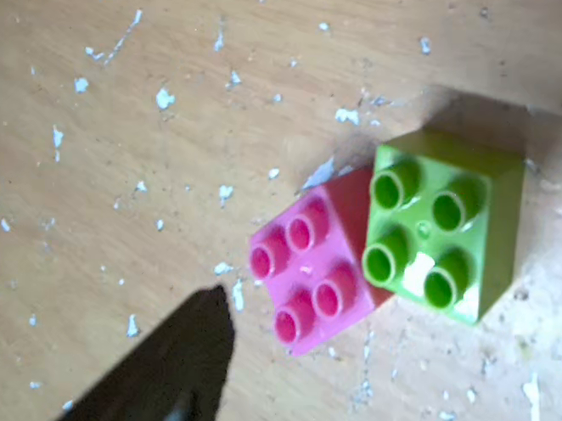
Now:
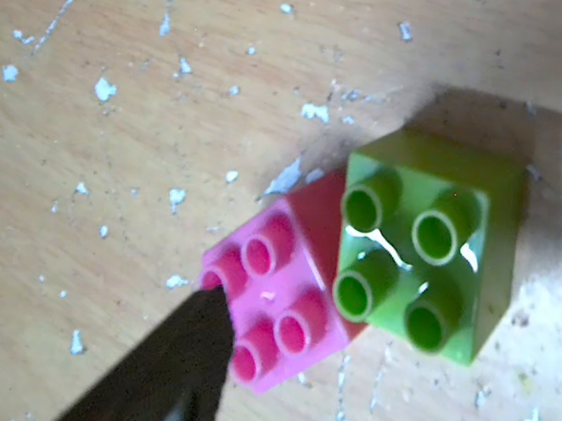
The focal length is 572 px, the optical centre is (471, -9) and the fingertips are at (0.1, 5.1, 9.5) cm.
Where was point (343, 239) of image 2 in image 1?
[371, 219]
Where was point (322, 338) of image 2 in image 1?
[352, 304]
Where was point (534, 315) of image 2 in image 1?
[533, 290]
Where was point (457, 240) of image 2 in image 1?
[465, 216]
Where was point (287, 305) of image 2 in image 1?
[323, 276]
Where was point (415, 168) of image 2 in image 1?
[432, 158]
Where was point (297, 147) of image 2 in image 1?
[331, 147]
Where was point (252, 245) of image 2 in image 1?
[295, 225]
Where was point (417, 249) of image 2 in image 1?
[432, 223]
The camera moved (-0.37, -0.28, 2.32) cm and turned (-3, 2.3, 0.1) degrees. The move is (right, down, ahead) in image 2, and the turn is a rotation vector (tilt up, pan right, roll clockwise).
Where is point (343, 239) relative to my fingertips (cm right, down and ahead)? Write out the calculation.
Match in image 1: (371, 219)
Lens distortion: small
Without the rotation = (371, 219) rotated by (3, -2.3, -0.1) degrees = (350, 187)
Shift in y = 187 - 239 = -52 px
Pixels from centre = 187 - (-9) = 196 px
Depth = (focal length * move down - pixels from centre * move ahead) / shift = (572 * (-0.28) - 196 * 2.32) / (-52) = (-160.16 - 454.72) / (-52) = -614.88 / (-52) = 11.8 cm
Right of the camera ~ -2.7 cm
Down from the camera ~ 4.8 cm
Offset = (right, down, depth) - fingertips = (-2.7, 4.8, 11.8) - (0.1, 5.1, 9.5) = (-2.8, -0.3, 2.3) cm
Between the fingers? no
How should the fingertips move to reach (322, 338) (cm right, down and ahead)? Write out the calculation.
Match in image 1: (352, 304)
Lens distortion: small
Without the rotation = (352, 304) rotated by (3, -2.3, -0.1) degrees = (332, 269)
Shift in y = 269 - 338 = -69 px
Pixels from centre = 269 - (-9) = 278 px
Depth = (focal length * move down - pixels from centre * move ahead) / shift = (572 * (-0.28) - 278 * 2.32) / (-69) = (-160.16 - 644.96) / (-69) = -805.12 / (-69) = 11.7 cm
Right of the camera ~ -3.1 cm
Down from the camera ~ 6.6 cm
Offset = (right, down, depth) - fingertips = (-3.1, 6.6, 11.7) - (0.1, 5.1, 9.5) = (-3.2, 1.5, 2.2) cm
Between the fingers? no
